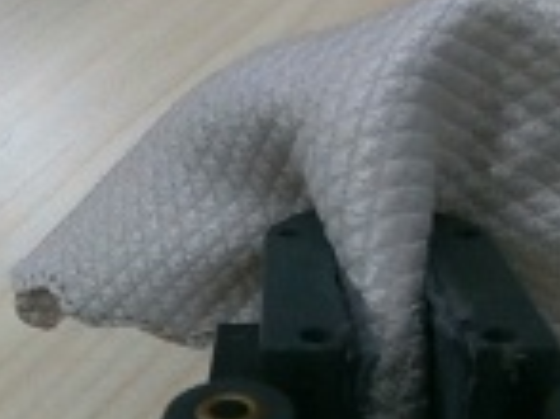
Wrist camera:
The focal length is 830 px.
(1) what depth is the spot at pixel (508,348) at
Report lengths in inches. Just the number.
Solution: 2.7
(2) What distance separates the spot at pixel (504,325) from the camera (inches)? Just the number.
Solution: 2.9
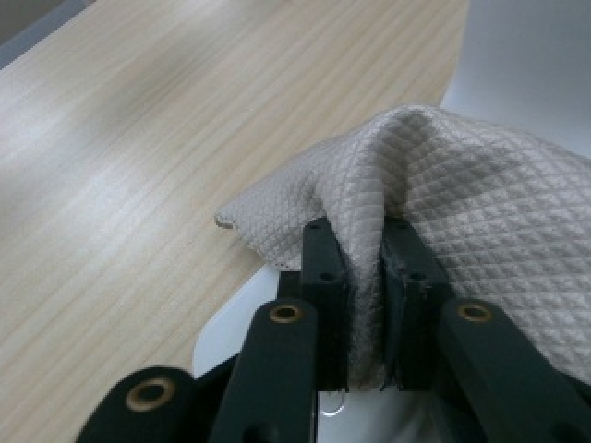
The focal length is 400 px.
(3) what depth is the spot at pixel (172,331) at
Report lengths in inches. Just the number.
Solution: 5.8
(4) What distance separates the spot at pixel (133,133) from the camera (inches)? Just the number.
Solution: 8.7
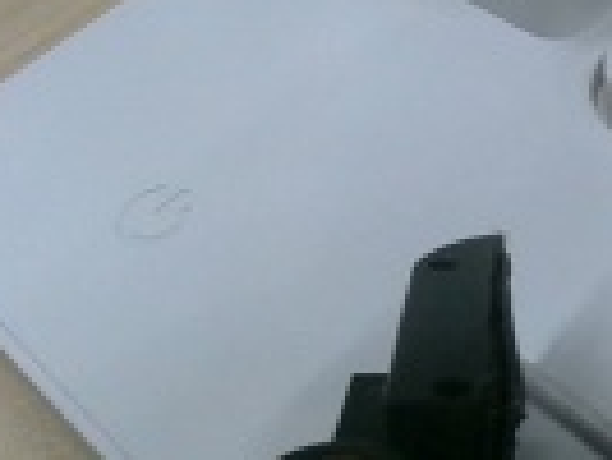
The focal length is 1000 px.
(5) what depth is the spot at pixel (186,338) at
Report lengths in inches. Just the number.
Solution: 5.2
(6) What distance separates the spot at pixel (94,259) from the camera (inches)? Just the number.
Solution: 5.6
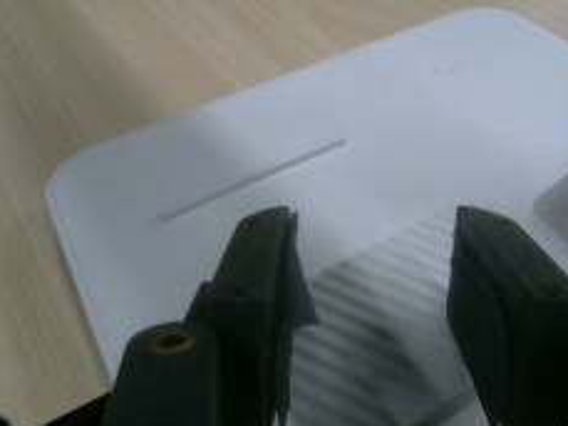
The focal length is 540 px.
(7) what depth is the spot at pixel (435,298) at
Report lengths in inches. Just the number.
Solution: 4.3
(8) What distance separates the spot at pixel (296,281) from the camera (inches)? Just the number.
Solution: 4.1
